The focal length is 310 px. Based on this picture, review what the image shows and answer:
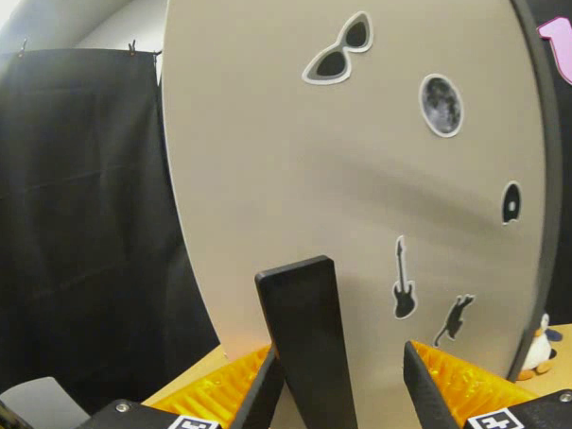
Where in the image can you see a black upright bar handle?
(307,349)

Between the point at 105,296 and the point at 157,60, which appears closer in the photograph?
the point at 105,296

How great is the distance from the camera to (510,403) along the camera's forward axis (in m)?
0.065

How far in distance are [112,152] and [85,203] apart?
0.834 feet

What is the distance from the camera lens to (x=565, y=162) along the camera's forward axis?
557mm

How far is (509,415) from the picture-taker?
0.176 ft

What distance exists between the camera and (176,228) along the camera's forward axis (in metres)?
1.231

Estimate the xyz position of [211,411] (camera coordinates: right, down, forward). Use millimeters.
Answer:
(-30, 78, 86)

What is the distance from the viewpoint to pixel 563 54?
0.473 metres

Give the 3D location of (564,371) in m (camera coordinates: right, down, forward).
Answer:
(0.646, 0.444, 0.412)

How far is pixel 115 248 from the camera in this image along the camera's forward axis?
3.424ft

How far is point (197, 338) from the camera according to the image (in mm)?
1211

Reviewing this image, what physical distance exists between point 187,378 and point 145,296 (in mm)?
485

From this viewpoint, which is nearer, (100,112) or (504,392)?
(504,392)

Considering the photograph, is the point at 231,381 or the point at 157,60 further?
the point at 157,60

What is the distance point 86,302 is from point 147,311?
264mm

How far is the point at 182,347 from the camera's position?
117.5 centimetres

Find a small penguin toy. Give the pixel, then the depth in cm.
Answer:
(538, 345), 46.9 cm

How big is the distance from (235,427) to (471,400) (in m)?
0.082
